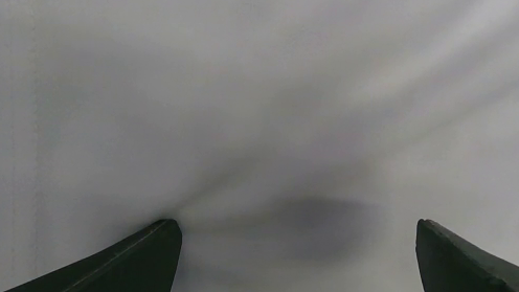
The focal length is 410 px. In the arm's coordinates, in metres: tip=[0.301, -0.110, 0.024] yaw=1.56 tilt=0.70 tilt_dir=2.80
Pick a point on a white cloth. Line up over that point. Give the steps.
White cloth: pixel (298, 82)
Spot straight below the gripper: (286, 215)
Error right in the image ≈ 0.005 m
Error up in the image ≈ 0.052 m
Image right, in the arm's axes = (cos(yaw), sin(yaw)) = (cos(1.56), sin(1.56)) = (0.011, 1.000)
Image up, in the arm's axes = (-sin(yaw), cos(yaw)) = (-1.000, 0.011)
Move = error right * image right + error up * image up = 0.005 * (0.011, 1.000) + 0.052 * (-1.000, 0.011) = (-0.052, 0.006) m
Goal = tip + move = (0.301, -0.110) + (-0.052, 0.006) = (0.249, -0.104) m
Length of the move = sqrt((-0.052)^2 + 0.006^2) = 0.052 m
Lined up to begin with (within 0.02 m)? 0.052 >= 0.02, so no
